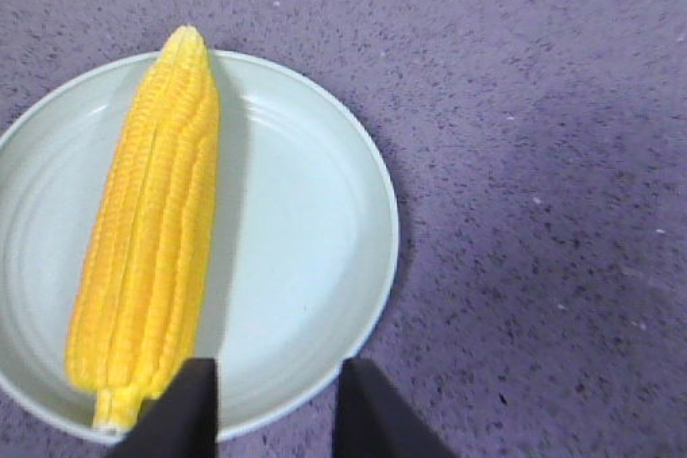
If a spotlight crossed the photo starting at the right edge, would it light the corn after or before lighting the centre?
After
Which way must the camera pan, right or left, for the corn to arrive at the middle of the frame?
Left
